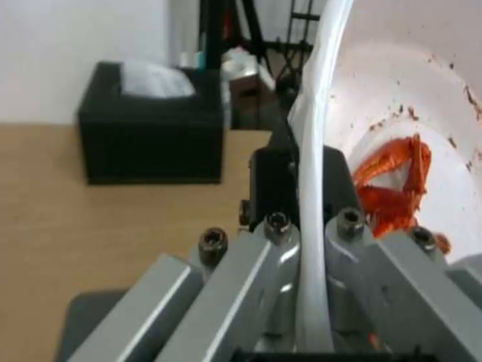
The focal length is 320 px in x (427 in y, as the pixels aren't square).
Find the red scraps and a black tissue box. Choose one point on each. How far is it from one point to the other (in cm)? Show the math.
Red scraps: pixel (393, 203), depth ≈ 20.1 cm
Black tissue box: pixel (150, 129), depth ≈ 44.7 cm
Gap in the image plane ≈ 24.1 cm
Depth gap = 44.7 − 20.1 = 24.6 cm
Distance = √(gap in the image plane² + depth gap²) = √(24.1² + 24.6²) = 34.4 cm
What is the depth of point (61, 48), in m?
0.50
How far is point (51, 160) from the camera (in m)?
0.50
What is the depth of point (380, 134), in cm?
21.0
